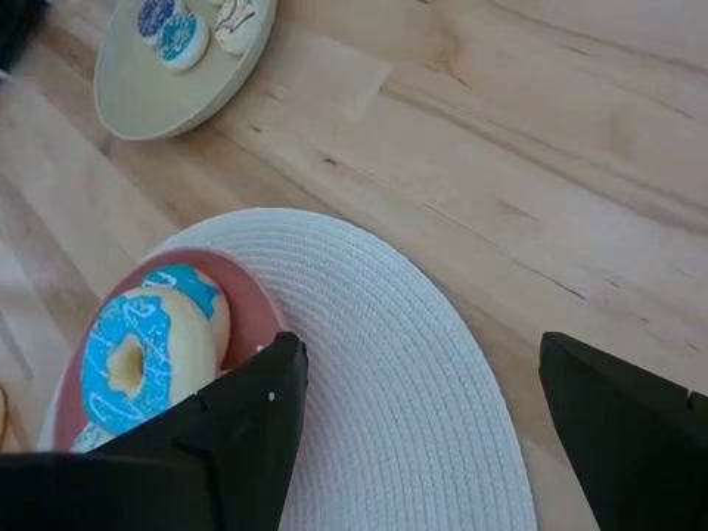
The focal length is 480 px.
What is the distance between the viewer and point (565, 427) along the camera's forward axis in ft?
0.304

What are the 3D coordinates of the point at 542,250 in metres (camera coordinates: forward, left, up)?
(0.227, -0.091, 0.007)

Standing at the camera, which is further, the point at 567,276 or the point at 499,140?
the point at 499,140

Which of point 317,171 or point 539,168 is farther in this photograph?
point 317,171

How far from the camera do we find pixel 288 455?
0.092 metres

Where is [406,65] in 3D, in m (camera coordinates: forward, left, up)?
(0.297, -0.033, 0.124)

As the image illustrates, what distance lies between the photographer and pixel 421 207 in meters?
0.267

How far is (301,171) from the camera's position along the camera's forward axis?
318 mm

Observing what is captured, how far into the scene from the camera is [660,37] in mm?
224

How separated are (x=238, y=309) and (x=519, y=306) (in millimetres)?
160

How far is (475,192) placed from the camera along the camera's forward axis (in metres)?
0.252

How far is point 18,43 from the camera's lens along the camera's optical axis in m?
0.592

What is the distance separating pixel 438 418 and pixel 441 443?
0.012m

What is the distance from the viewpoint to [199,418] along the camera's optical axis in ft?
0.223

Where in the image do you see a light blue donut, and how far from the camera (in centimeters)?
[143,362], 24.3 centimeters

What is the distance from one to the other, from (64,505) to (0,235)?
1.885 ft

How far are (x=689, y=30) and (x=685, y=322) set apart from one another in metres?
0.140

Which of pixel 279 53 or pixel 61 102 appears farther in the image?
pixel 61 102
